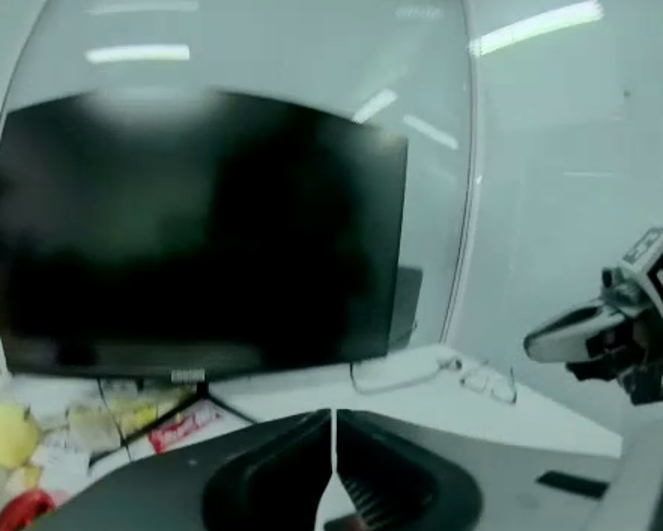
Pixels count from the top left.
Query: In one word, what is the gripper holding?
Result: Nothing
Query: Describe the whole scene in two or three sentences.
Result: A large black screen that looks switched off stands on a white desk, with pale glossy panels behind it reflecting ceiling lights. Colorful items, including something yellow and something red, are cluttered at the lower left. Dark gripper jaws show at the bottom, and part of a mechanical device is visible at the right.
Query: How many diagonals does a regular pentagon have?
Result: A regular pentagon has five diagonals.
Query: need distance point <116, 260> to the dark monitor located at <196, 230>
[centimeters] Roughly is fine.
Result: about 10 centimeters
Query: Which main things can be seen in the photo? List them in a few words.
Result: Screen, desk, cable, colorful clutter, gripper, mechanical device
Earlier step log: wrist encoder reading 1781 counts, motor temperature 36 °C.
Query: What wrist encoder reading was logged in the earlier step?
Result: The wrist encoder reading was 1781 counts.
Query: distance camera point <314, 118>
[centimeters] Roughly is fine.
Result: about 28 centimeters
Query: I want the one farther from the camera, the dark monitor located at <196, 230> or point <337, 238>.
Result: point <337, 238>
